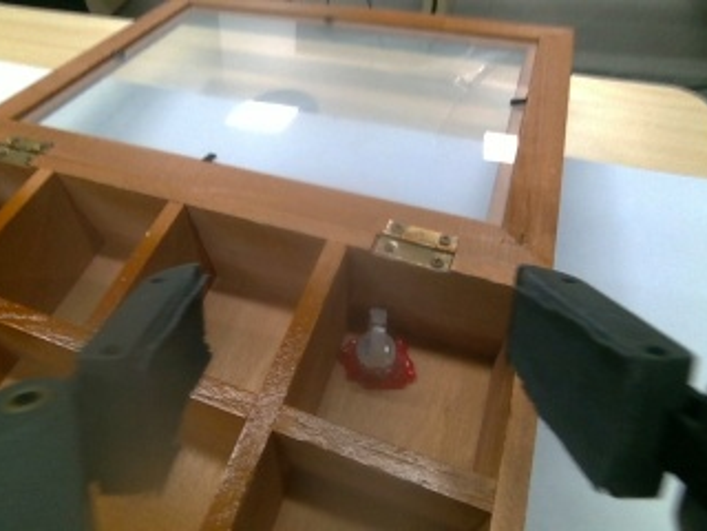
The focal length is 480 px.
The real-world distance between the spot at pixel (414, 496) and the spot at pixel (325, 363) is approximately 0.055 metres.
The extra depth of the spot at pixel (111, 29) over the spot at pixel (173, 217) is 0.218 metres.
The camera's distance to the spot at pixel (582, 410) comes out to 0.076 metres.
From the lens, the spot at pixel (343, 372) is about 0.183 metres away.
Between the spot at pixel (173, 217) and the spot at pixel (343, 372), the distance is 0.085 metres.
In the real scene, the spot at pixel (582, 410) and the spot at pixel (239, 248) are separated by 0.136 metres, point to point.
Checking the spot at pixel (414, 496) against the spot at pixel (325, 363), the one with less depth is the spot at pixel (414, 496).
